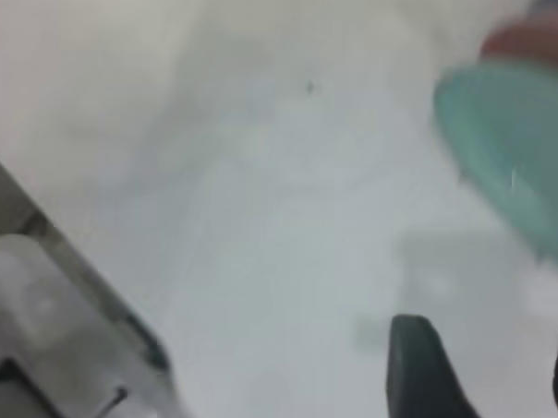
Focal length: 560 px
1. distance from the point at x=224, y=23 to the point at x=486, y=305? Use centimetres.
31.3 cm.
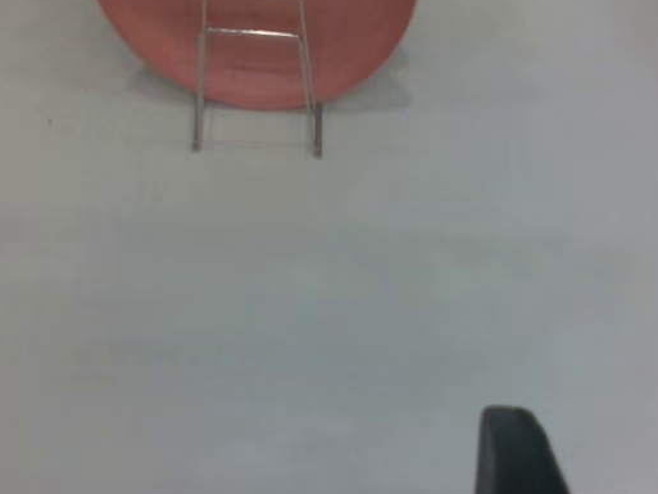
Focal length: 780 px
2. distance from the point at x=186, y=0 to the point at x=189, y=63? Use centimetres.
4.1 cm.
